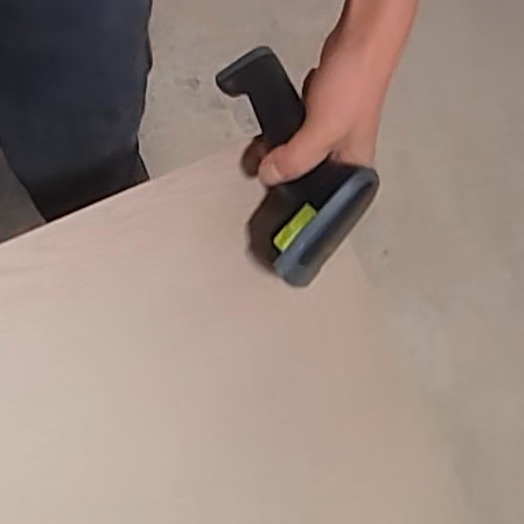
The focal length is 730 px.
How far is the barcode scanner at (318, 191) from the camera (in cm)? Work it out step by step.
Opposite edges: (254, 48), (320, 270)
Real size ≈ 16.5 cm
Apparent size = √((320 - 254)² + (270 - 48)²) = 232 px
Depth = focal length · real size / apparent size = 730 · 16.5 / 232 = 51.9 cm
